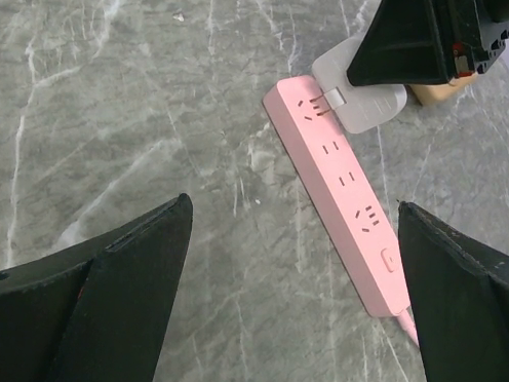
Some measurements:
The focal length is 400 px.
To protect a centred gripper from the long pale-pink plastic power strip seen at 337,184, on which side should a bumper pad go, right or left?
right
Nudging the plug seen at 364,107 sideways with fingers on its right side in the camera's view: away from the gripper or toward the gripper?
toward the gripper
Rejecting the object shown lower in the frame, which of the plug seen at 364,107 or the long pale-pink plastic power strip seen at 337,184 would be chosen?
the plug
Would the plug seen at 364,107 sit on the left once the photo is rotated through 180 degrees?
yes
Would the long pale-pink plastic power strip seen at 337,184 survive a crop that discards the left half of the image?
yes
